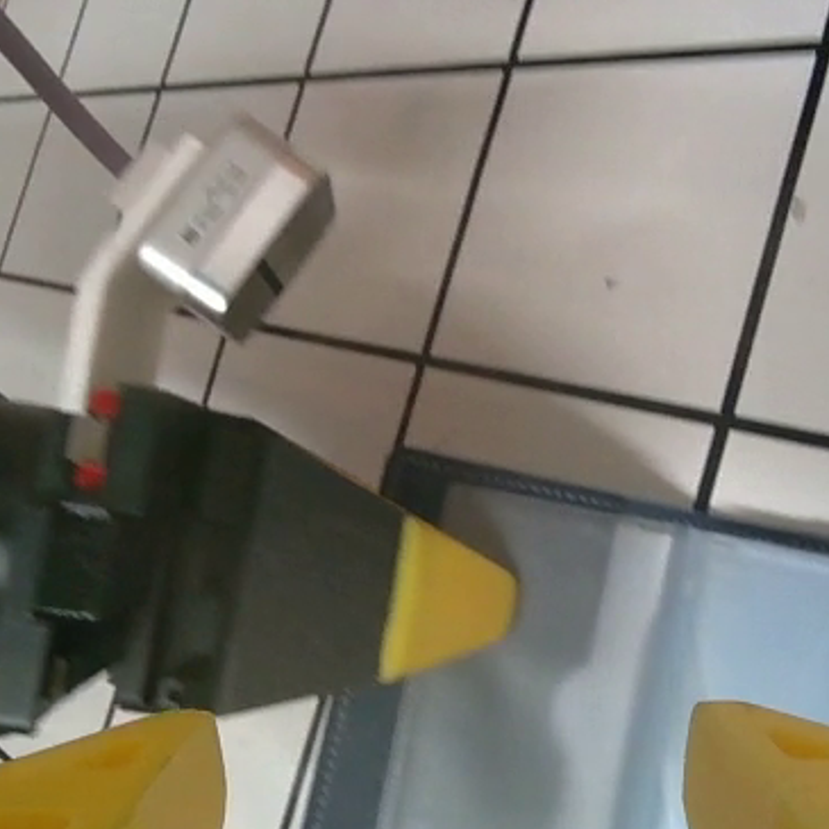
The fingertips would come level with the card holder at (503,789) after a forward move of 0.10 meters.
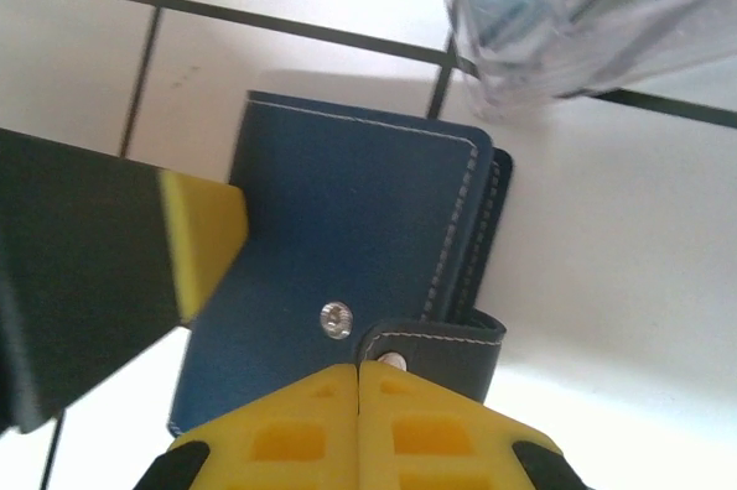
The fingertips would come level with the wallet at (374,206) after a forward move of 0.04 meters.
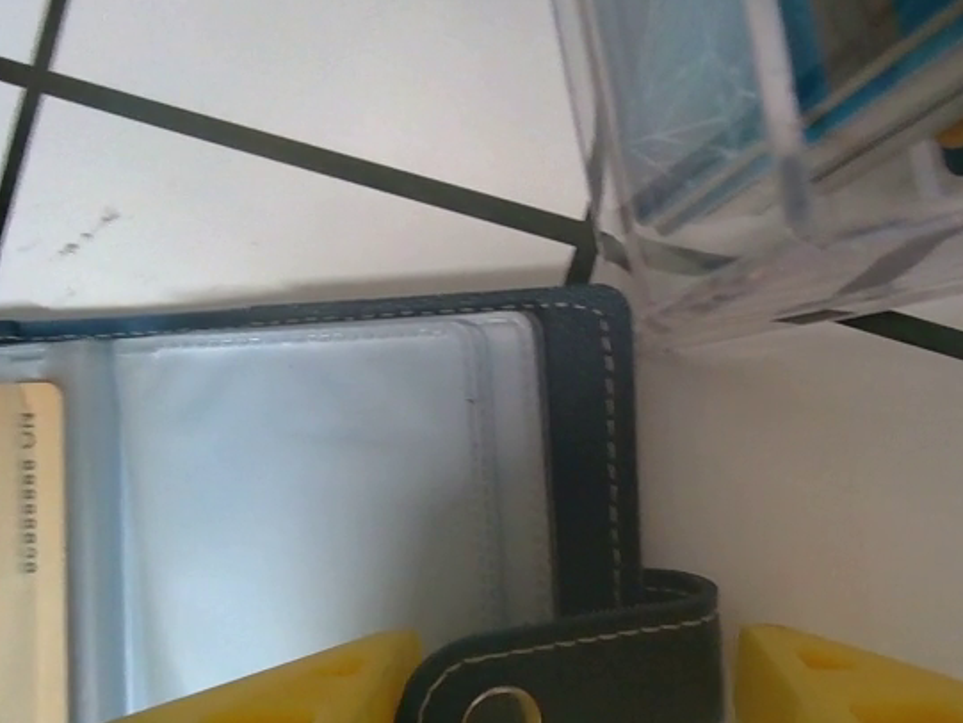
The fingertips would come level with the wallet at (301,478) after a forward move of 0.02 meters.
